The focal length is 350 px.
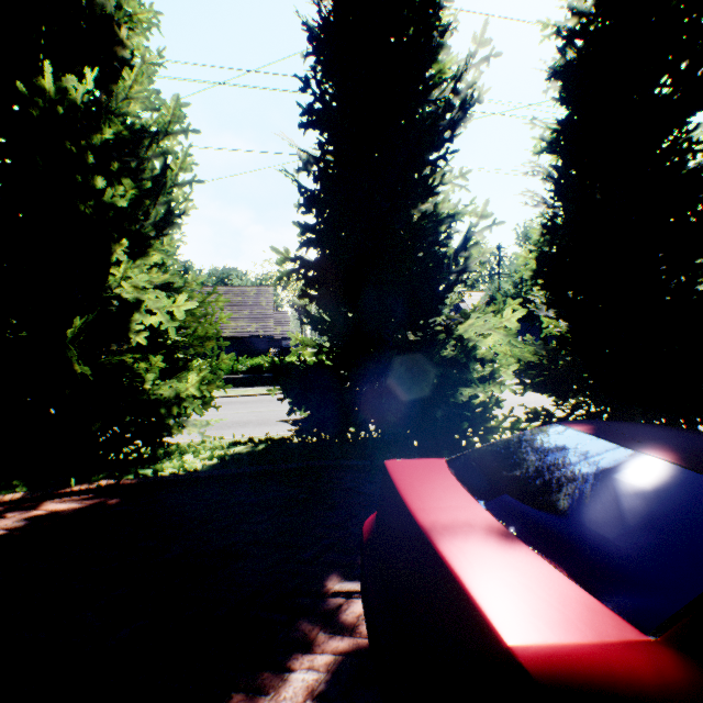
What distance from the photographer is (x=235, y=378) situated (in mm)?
23078

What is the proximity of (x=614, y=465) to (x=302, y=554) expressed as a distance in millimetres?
2613

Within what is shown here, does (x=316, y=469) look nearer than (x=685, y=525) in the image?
No

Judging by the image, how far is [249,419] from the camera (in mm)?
14266

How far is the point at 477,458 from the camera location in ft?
7.23

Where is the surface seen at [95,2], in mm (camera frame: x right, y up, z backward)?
(-3694, 5023, -5062)

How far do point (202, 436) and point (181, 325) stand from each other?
208 centimetres

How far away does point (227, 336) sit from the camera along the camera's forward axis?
2558cm

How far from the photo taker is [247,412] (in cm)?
1554

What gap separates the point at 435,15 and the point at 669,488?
7959mm

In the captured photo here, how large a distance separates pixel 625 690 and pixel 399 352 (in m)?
6.22

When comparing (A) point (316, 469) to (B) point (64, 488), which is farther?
(A) point (316, 469)

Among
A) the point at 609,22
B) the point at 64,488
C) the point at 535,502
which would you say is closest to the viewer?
the point at 535,502

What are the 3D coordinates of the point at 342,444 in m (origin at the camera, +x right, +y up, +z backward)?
(-0.16, -1.63, -6.19)

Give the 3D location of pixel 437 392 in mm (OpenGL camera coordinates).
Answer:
(1394, -666, -5684)

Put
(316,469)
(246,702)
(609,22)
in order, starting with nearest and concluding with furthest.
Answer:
(246,702) → (316,469) → (609,22)

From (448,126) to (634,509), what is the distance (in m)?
7.23

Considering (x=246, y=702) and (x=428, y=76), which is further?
(x=428, y=76)

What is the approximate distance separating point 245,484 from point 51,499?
82.7 inches

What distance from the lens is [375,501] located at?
4391 millimetres

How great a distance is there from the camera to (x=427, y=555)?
1.41m

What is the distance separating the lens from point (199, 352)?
709 cm

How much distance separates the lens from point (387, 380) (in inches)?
226
